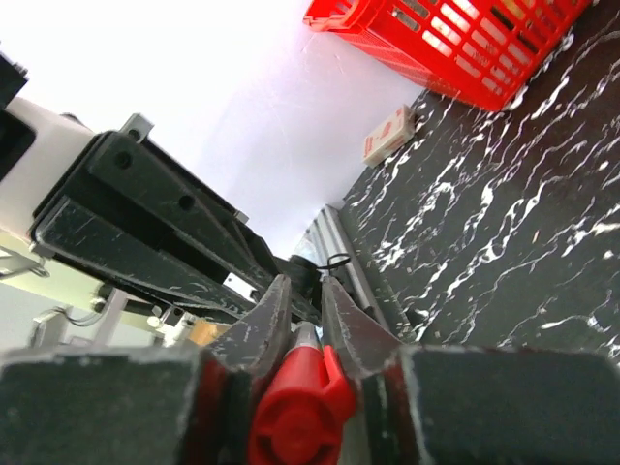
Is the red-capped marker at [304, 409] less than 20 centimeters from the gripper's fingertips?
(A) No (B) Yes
(B) Yes

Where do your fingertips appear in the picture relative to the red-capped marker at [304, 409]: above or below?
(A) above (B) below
(A) above

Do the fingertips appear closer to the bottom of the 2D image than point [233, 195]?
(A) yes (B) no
(A) yes

